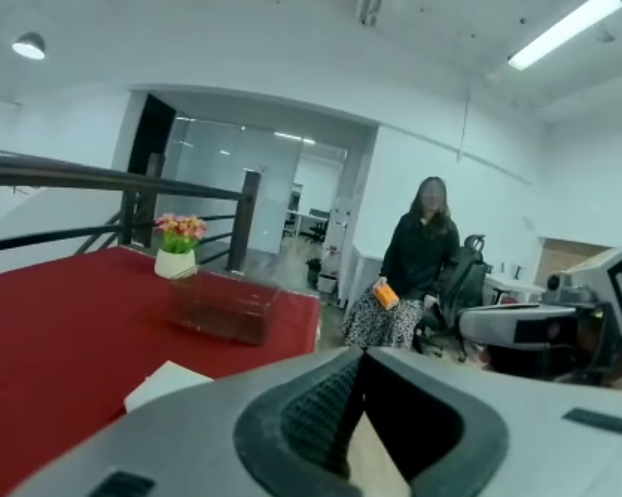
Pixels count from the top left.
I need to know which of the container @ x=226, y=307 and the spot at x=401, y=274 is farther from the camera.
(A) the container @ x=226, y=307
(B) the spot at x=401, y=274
(B)
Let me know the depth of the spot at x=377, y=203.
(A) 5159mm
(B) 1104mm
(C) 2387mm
(C)
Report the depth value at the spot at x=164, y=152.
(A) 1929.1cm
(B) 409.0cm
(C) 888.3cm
(B)
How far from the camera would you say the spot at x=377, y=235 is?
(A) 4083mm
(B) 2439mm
(B)
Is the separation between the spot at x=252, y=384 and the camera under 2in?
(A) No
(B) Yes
(A)
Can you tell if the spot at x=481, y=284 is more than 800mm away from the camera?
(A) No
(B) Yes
(B)
